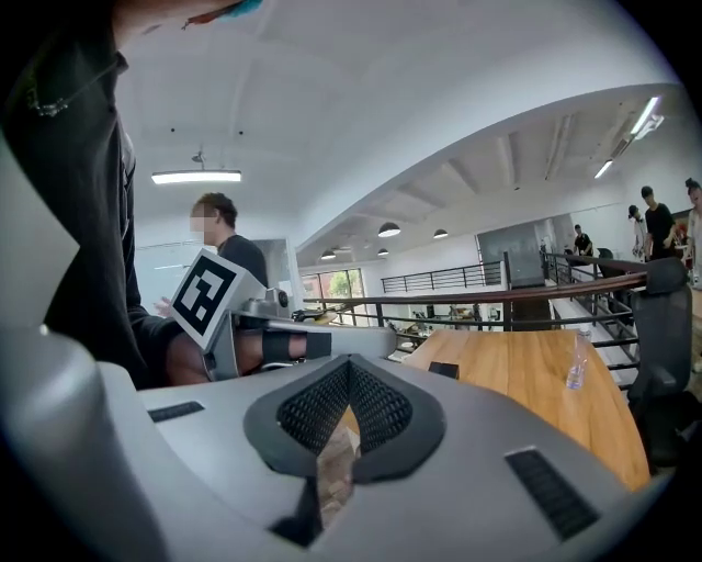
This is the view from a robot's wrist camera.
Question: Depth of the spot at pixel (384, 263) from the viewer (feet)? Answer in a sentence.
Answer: In camera coordinates, the spot at pixel (384, 263) has a depth of 27.9 ft.

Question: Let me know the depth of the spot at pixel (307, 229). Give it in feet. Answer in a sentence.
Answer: The distance from the camera to the spot at pixel (307, 229) is 9.6 ft.

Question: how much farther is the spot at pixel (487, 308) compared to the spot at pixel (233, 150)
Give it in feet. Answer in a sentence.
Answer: Along the optical axis, the spot at pixel (487, 308) is offset behind the spot at pixel (233, 150) by 11.2 ft.

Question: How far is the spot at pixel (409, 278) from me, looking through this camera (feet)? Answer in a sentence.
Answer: In camera coordinates, the spot at pixel (409, 278) has a depth of 24.3 ft.

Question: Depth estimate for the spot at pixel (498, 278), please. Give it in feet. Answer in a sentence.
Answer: In this image, the depth of the spot at pixel (498, 278) is roughly 15.7 ft.

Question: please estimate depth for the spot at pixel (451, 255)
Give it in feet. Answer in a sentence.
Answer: Looking through the camera, the spot at pixel (451, 255) is about 19.7 ft away.

